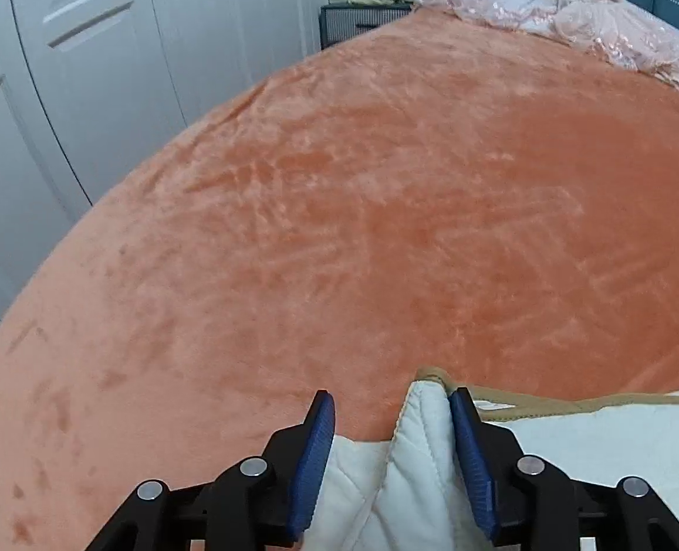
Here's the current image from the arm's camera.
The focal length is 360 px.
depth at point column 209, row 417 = 0.169 metres
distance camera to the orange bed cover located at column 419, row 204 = 0.266 metres
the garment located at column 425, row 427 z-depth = 0.105 metres
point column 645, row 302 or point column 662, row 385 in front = point column 662, row 385
